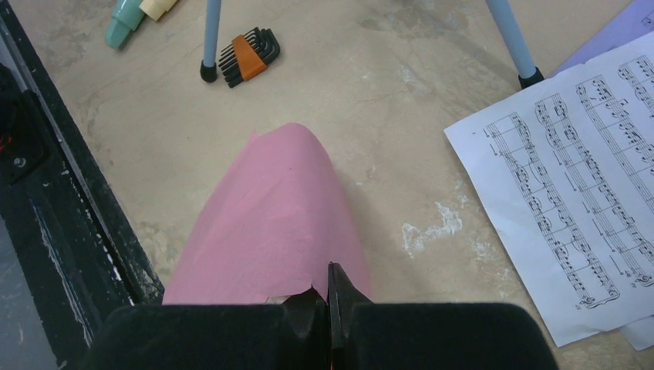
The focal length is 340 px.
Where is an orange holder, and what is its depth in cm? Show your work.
Location: (247, 55)
Edge pixels: (231, 42), (257, 75)
Apparent size = sqrt((257 - 231)^2 + (75 - 42)^2) = 42 px
Physical size ≈ 5.1 cm
Distance from the camera = focal length * physical size / apparent size = 340 * 5.1 / 42 = 41.3 cm
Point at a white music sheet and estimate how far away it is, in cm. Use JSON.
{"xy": [571, 200], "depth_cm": 28.8}
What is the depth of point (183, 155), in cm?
40.6
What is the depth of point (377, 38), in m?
0.37
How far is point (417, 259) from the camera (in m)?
0.31
